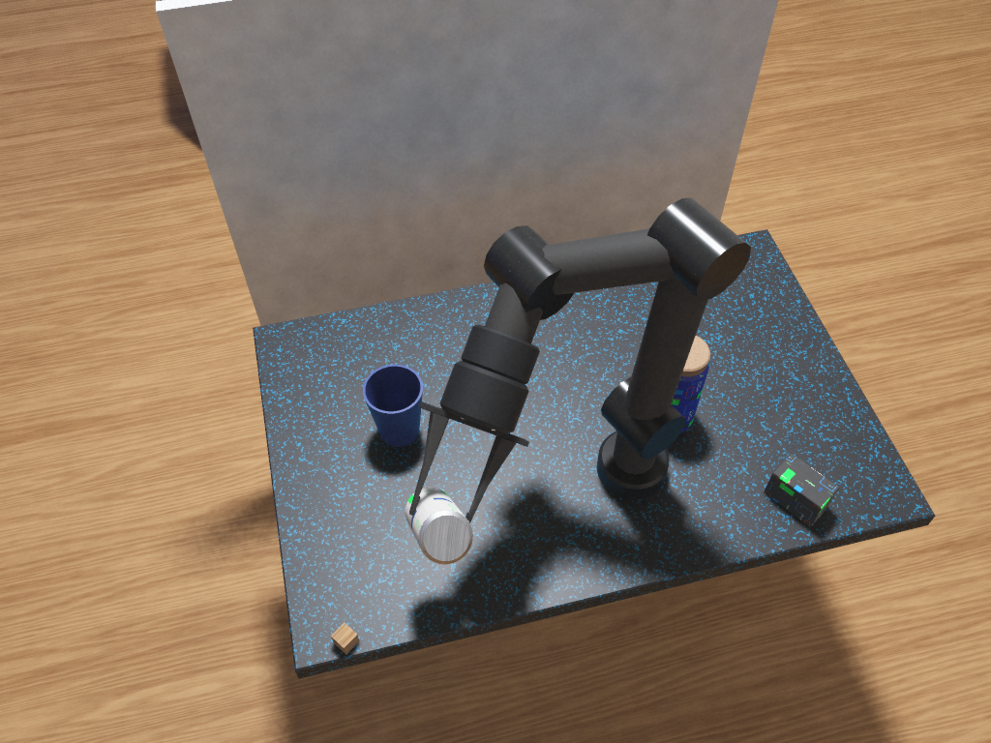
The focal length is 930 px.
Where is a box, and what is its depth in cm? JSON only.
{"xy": [800, 490], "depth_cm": 113.3}
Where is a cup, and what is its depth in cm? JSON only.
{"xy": [395, 397], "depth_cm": 123.2}
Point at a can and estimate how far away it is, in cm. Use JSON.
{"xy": [439, 526], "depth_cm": 89.5}
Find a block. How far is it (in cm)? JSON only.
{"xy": [345, 638], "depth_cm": 105.8}
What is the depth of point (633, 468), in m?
1.156
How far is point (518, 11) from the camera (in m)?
1.224
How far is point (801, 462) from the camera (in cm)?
115.6
